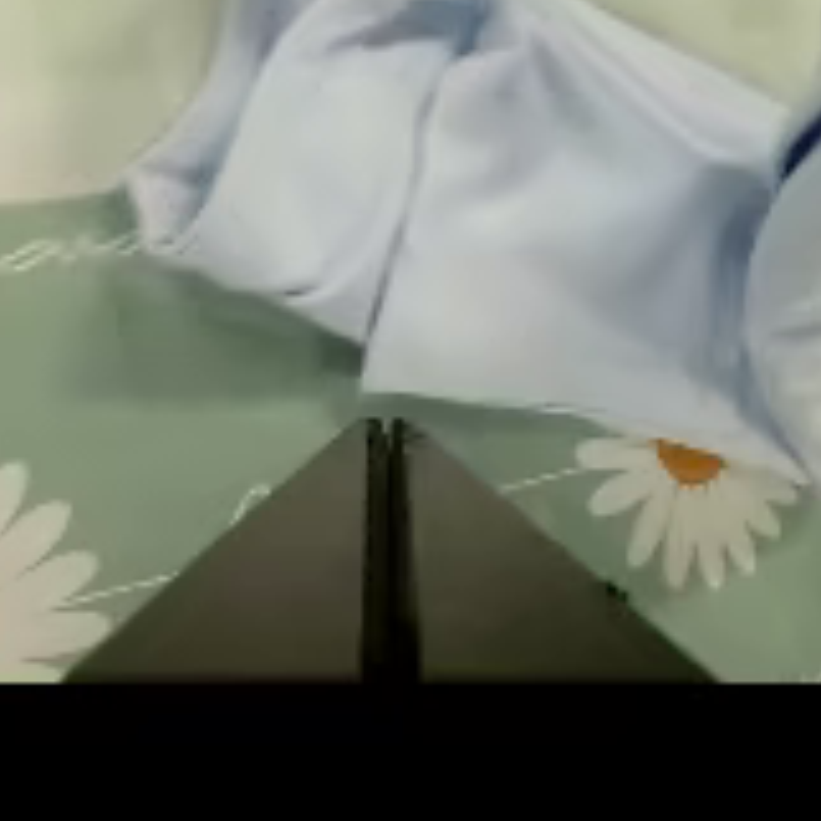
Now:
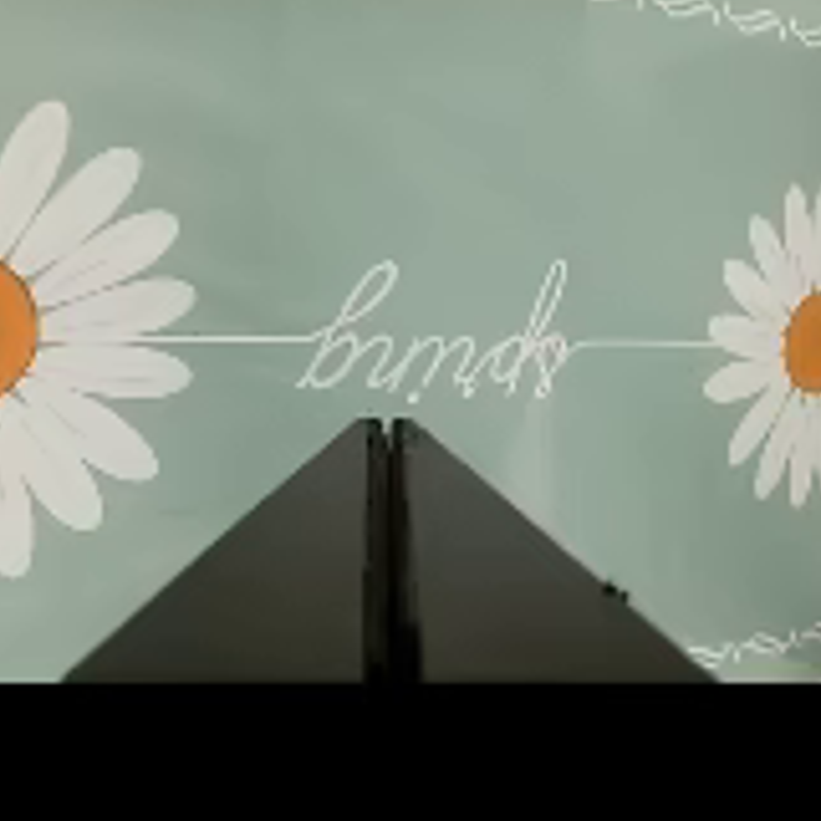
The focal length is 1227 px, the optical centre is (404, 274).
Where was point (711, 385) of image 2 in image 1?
[594, 502]
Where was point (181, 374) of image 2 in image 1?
[100, 624]
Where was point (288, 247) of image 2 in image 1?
[168, 499]
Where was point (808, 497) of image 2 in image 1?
[723, 574]
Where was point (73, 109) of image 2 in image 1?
out of view
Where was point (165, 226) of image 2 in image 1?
[60, 513]
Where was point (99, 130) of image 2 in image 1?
out of view
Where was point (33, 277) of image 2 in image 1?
out of view
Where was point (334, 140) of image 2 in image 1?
[186, 404]
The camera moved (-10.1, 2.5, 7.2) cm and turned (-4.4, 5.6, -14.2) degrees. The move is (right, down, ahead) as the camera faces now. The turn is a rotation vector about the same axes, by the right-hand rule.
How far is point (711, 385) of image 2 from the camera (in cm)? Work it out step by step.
Match in image 1: (594, 502)
Lens distortion: small
With the camera's turn undone = (594, 502) rotated by (4.4, -5.6, 14.2) degrees = (423, 429)
Shift in x = 423 - 711 = -288 px
Pixels from centre = 423 - 404 = 19 px
Depth = (focal length * move right - pixels from centre * move ahead) / shift = (1227 * (-10.1) - 19 * 7.2) / (-288) = (-12392.7 - 136.8) / (-288) = -12529.5 / (-288) = 43.5 cm
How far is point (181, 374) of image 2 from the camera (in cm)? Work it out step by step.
Match in image 1: (100, 624)
Lens distortion: small
With the camera's turn undone = (100, 624) rotated by (4.4, -5.6, 14.2) degrees = (-91, 434)
Shift in x = -91 - 181 = -272 px
Pixels from centre = -91 - 404 = -495 px
Depth = (focal length * move right - pixels from centre * move ahead) / shift = (1227 * (-10.1) - (-495) * 7.2) / (-272) = (-12392.7 - (-3564)) / (-272) = -8828.7 / (-272) = 32.5 cm
